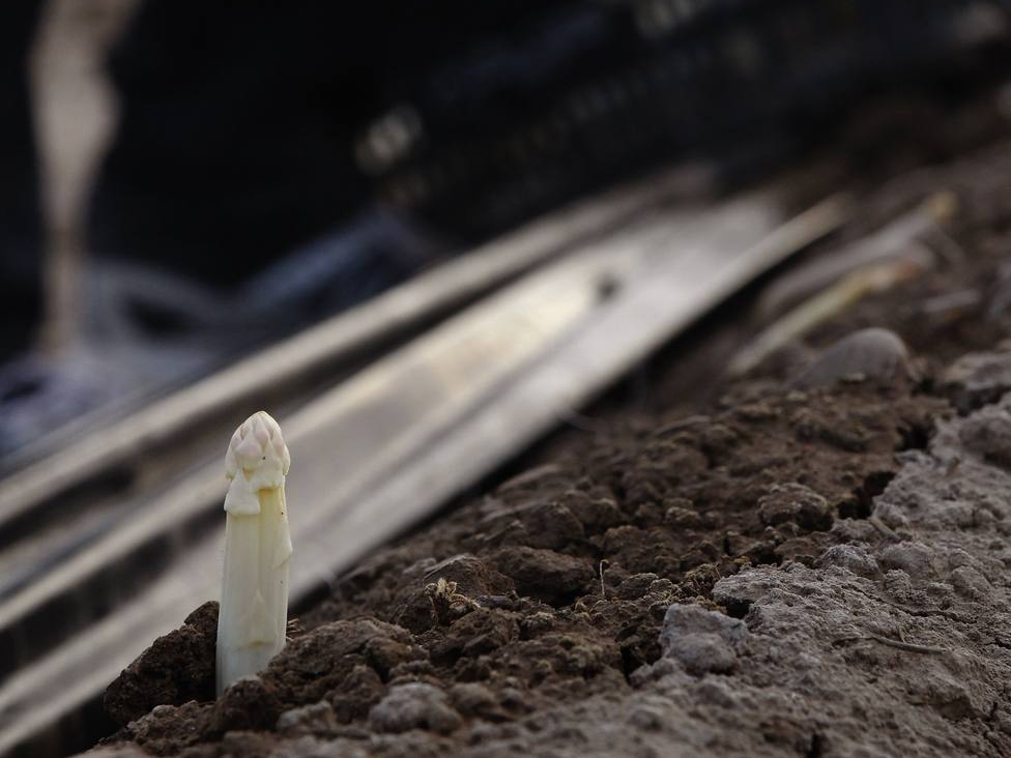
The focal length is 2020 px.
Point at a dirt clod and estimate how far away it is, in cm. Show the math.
Location: (168, 669)
Edge pixels: (112, 718), (217, 629)
Apparent size = √((217 - 112)² + (718 - 629)²) = 138 px
Real size ≈ 4.7 cm
Depth = focal length × real size / apparent size = 2020 × 4.7 / 138 = 68.8 cm
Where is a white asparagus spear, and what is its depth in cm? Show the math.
Location: (254, 551)
Edge pixels: (248, 674), (262, 412)
Apparent size = √((262 - 248)² + (674 - 412)²) = 262 px
Real size ≈ 8.7 cm
Depth = focal length × real size / apparent size = 2020 × 8.7 / 262 = 67.1 cm
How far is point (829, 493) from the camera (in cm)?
76.4
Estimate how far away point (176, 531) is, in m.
0.938
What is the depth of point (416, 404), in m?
1.087
